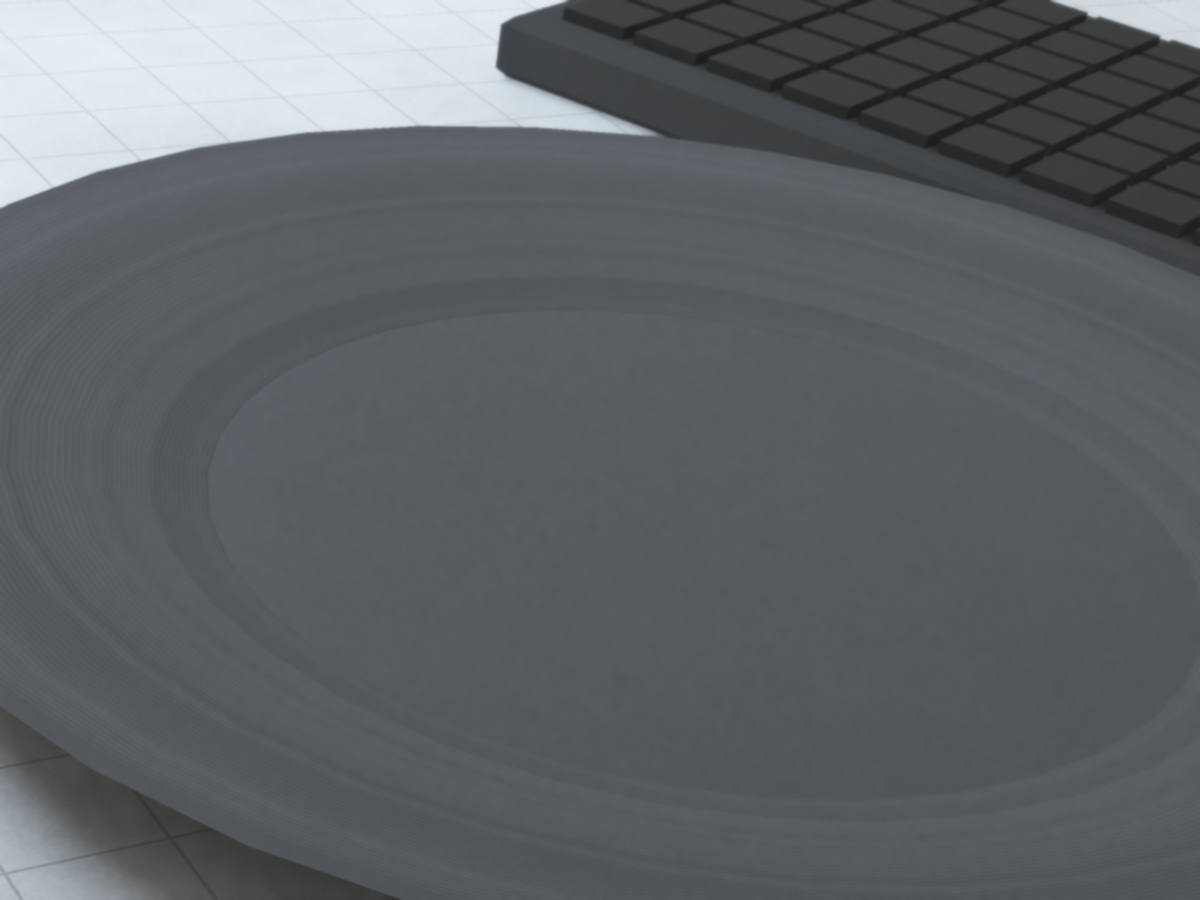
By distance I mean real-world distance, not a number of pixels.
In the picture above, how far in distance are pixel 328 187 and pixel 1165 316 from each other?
0.503 ft

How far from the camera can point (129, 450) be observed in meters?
0.432

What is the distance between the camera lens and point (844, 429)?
0.482 metres

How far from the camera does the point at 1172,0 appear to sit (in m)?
0.755

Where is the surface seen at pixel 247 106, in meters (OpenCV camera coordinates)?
(-0.073, -0.071, 0.592)

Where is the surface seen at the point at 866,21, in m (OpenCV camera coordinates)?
(0.060, -0.097, 0.648)

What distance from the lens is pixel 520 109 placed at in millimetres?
613

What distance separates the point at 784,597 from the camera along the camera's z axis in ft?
1.399

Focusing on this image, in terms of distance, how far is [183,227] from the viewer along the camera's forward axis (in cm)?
49.7

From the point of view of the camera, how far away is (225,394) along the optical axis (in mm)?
460

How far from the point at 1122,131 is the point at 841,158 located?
6.3 centimetres

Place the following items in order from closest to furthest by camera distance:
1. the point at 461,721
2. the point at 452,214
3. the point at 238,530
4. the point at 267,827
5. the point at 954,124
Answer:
1. the point at 267,827
2. the point at 461,721
3. the point at 238,530
4. the point at 452,214
5. the point at 954,124

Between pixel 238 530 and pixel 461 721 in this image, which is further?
pixel 238 530

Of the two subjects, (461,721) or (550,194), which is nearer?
(461,721)

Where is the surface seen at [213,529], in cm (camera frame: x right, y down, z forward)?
(-5.7, 1.2, 42.1)

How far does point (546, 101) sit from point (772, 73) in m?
0.051

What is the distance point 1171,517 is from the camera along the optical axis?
467mm

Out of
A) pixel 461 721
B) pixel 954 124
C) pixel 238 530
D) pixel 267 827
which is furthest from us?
pixel 954 124

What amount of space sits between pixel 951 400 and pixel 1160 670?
0.089 meters

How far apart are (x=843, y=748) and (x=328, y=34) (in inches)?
11.71

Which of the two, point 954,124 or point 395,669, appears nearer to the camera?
point 395,669

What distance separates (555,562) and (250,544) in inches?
1.78

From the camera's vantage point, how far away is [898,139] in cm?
58.6
